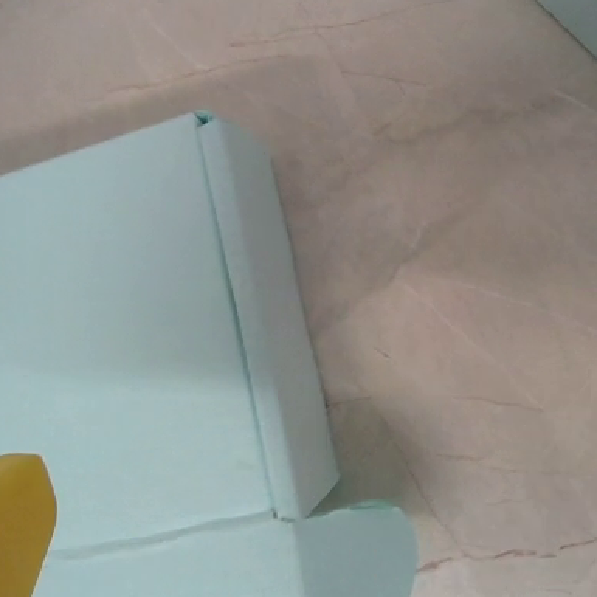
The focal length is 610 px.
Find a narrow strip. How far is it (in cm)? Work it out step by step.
Pixel: (269, 329)
Edge pixels: (231, 124), (310, 510)
Apparent size = √((310 − 231)² + (510 − 124)²) = 394 px
Actual size ≈ 10.0 cm
Distance = focal length × actual size / apparent size = 610 × 10.0 / 394 = 15.5 cm
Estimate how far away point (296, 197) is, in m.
0.190
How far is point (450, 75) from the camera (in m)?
0.182
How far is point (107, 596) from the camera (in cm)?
15.0
